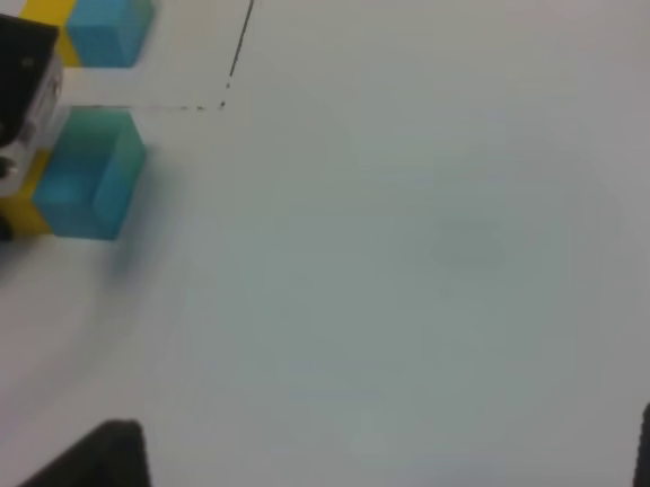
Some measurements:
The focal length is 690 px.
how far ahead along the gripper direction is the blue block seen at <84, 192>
12.2 inches
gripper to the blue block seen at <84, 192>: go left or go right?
left
